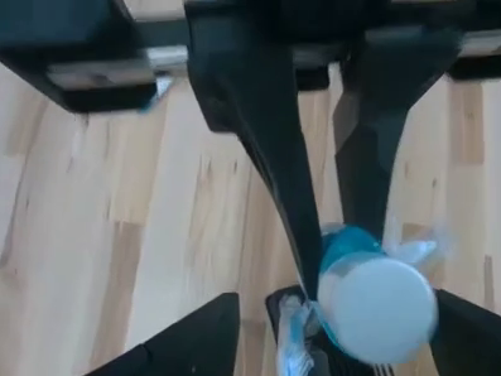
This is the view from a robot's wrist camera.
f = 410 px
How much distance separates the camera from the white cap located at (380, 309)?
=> approximately 3.3in
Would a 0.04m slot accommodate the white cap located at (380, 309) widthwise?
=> yep
